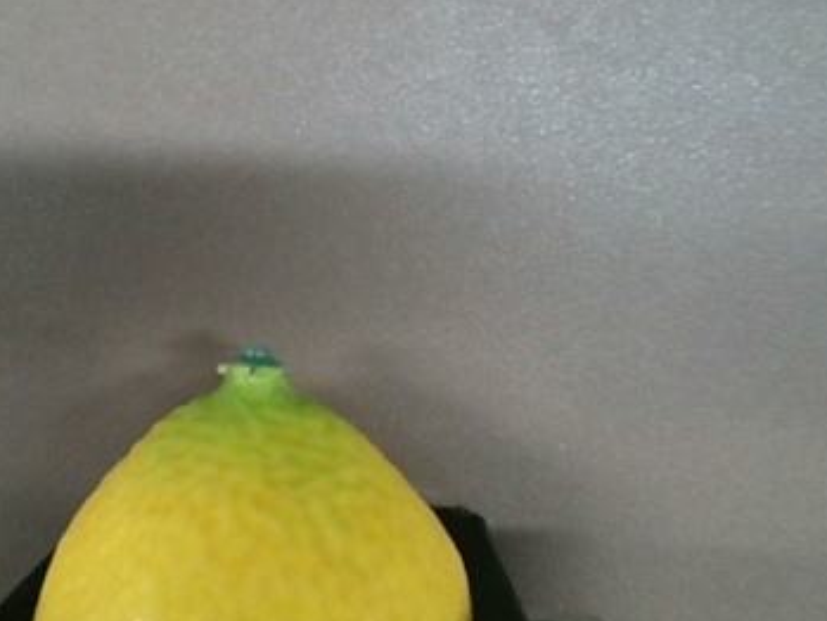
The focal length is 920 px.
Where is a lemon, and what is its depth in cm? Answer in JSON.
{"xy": [249, 619], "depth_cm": 10.0}
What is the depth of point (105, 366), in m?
0.149
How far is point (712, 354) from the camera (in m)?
0.148
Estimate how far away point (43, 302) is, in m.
0.149
